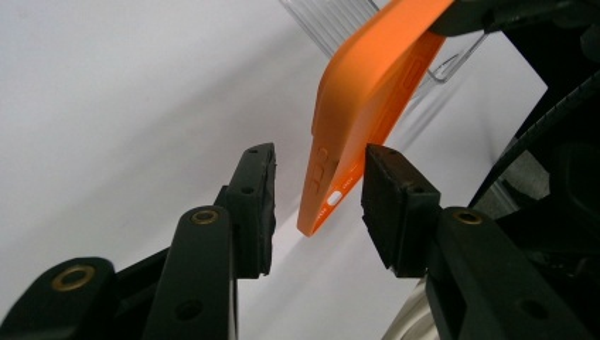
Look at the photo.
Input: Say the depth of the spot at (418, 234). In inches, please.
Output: Approximately 3.2in
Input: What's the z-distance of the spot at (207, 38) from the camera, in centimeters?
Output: Approximately 25.4cm
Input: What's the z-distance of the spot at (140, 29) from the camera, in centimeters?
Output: Approximately 23.6cm
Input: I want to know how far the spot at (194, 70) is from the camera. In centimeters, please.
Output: Approximately 24.4cm
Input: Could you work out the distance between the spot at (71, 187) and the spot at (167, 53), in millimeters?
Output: Approximately 120mm
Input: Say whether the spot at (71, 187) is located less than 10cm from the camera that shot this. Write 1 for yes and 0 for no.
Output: 0
